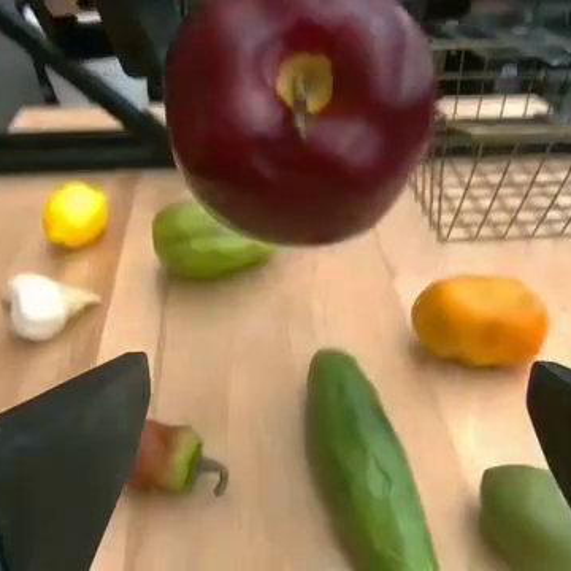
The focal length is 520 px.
(1) Compared to the dark red apple, which way vertically is the cucumber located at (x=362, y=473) in the image, down or up?
Solution: down
(2) Which direction, right or left, takes the gripper closer to the dark red apple?
Solution: left
(3) Does the dark red apple lie farther from the camera than the cucumber, or closer to it?
Solution: closer
(4) Based on the image, should the gripper go left or right to retreat from the cucumber?
Solution: left
